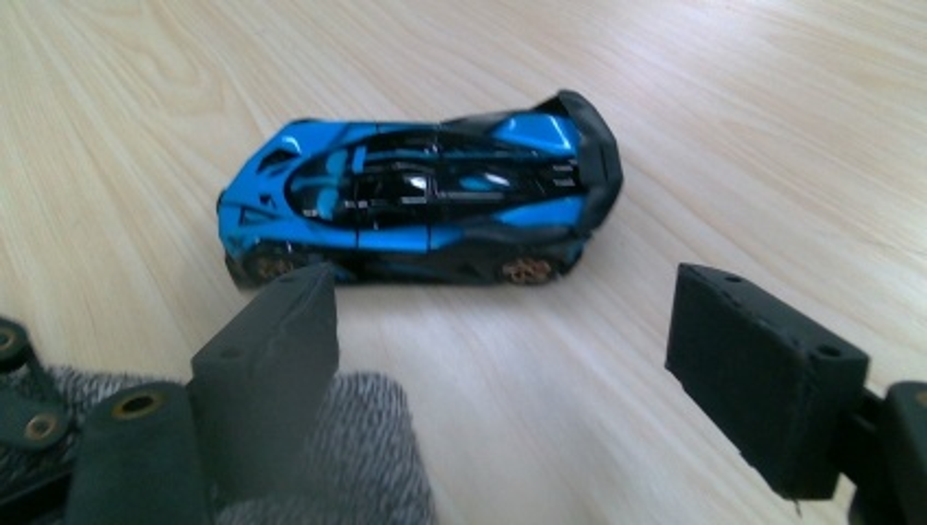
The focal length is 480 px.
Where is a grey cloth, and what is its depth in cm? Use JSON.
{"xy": [361, 486], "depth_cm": 12.8}
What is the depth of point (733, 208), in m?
0.186
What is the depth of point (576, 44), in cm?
24.7
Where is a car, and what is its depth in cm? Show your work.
Position in the image: (468, 200)
Edges: (220, 223), (622, 179)
Size in the image = √((622 - 220)² + (223 - 179)²) = 404 px
Physical size ≈ 14.5 cm
Depth = focal length × physical size / size in the image = 480 × 14.5 / 404 = 17.2 cm
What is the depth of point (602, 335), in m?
0.162
